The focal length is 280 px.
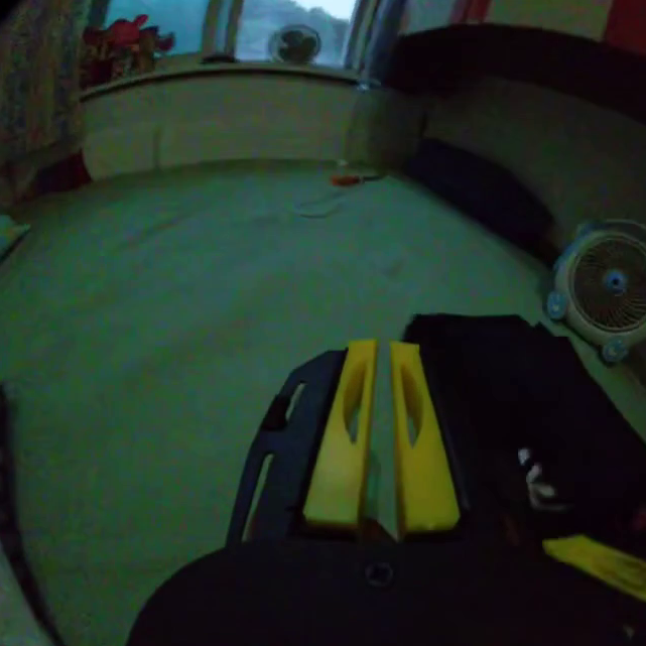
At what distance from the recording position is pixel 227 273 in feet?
2.125

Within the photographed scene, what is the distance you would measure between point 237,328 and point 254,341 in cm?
4.8

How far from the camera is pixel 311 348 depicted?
0.491 meters

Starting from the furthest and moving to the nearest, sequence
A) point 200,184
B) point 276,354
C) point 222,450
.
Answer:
point 200,184 → point 276,354 → point 222,450

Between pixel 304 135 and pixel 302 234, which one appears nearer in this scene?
pixel 302 234

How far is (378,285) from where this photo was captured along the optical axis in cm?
64.9

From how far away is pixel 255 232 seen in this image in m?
0.812

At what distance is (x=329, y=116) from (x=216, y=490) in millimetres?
1791

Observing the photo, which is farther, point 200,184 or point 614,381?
point 200,184

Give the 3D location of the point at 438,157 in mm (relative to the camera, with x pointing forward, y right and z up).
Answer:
(1314, 568, 909)

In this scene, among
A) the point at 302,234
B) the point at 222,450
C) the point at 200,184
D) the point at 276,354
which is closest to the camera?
the point at 222,450

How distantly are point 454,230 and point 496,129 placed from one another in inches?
25.28

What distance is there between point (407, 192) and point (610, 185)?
2.950 feet

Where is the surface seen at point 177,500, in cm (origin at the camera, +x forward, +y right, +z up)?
(29.3, -19.4, -20.9)

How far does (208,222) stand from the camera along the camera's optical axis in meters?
0.858

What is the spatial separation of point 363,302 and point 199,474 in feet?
1.432

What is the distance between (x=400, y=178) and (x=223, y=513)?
5.544 ft

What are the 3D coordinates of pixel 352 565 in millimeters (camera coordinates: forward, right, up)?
(43, 3, -47)

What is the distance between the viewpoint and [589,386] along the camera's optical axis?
1.267ft

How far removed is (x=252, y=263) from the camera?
68.7 cm

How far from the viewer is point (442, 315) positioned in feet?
1.838

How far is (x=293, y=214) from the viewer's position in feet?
3.056

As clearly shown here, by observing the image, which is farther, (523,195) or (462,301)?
(523,195)
